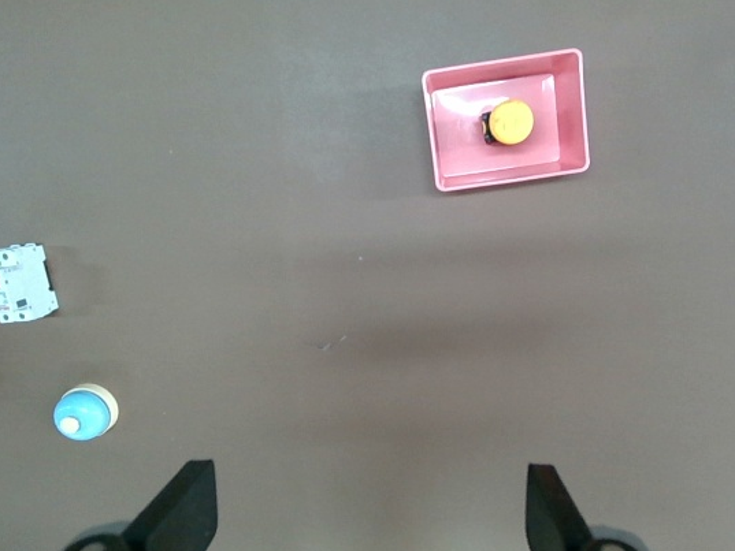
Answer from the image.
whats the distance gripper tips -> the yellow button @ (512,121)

38 cm

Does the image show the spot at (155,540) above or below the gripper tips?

below

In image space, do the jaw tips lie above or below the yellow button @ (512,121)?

below

